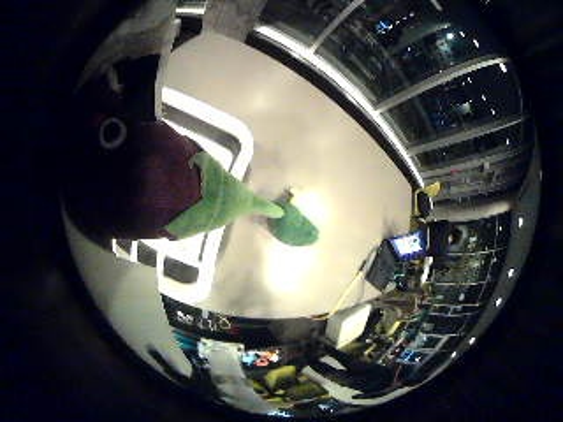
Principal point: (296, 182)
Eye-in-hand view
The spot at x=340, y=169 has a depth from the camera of 0.538 m.
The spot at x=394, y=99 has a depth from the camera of 1.416 m.
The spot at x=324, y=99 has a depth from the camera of 0.573 m.
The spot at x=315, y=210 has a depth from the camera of 0.444 m.
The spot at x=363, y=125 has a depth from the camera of 2.401 m.
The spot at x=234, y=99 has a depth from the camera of 0.364 m.
